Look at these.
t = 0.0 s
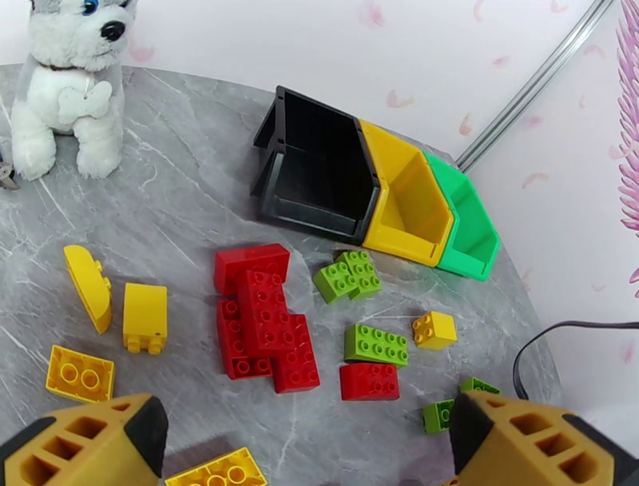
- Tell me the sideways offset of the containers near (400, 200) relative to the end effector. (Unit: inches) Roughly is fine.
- right by 5 inches
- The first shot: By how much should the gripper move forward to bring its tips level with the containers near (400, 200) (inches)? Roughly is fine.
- 16 inches
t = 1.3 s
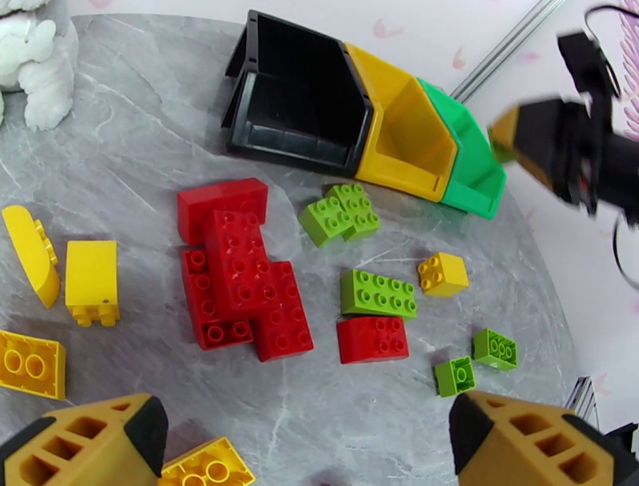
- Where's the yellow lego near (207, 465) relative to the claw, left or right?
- left
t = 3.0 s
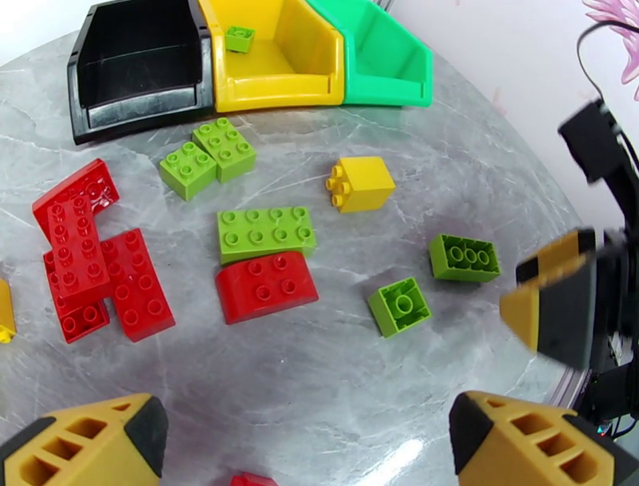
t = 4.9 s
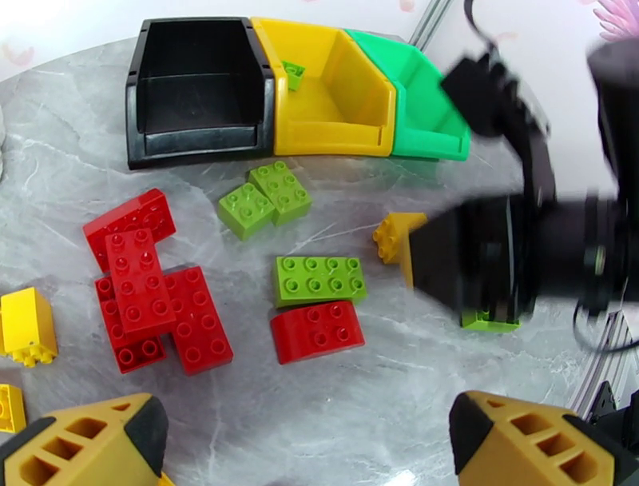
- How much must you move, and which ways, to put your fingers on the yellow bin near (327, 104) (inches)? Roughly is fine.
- right by 1 inch, then up by 3 inches, then forward by 14 inches
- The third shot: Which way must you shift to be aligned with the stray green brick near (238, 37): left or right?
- left
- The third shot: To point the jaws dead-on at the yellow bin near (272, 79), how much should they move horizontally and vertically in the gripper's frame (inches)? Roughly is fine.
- left by 1 inch, then up by 4 inches
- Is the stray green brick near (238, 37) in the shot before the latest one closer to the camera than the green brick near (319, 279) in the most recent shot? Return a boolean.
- false
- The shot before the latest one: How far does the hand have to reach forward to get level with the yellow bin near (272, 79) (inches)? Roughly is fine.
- 9 inches
